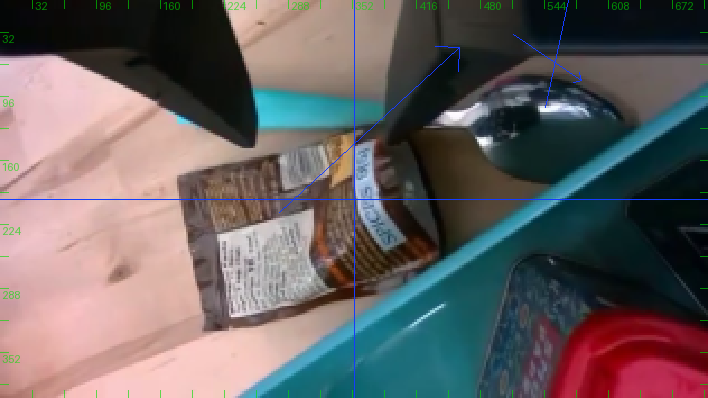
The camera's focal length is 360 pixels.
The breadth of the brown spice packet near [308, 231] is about 0.063 m.
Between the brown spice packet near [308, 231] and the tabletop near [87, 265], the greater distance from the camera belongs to the tabletop.
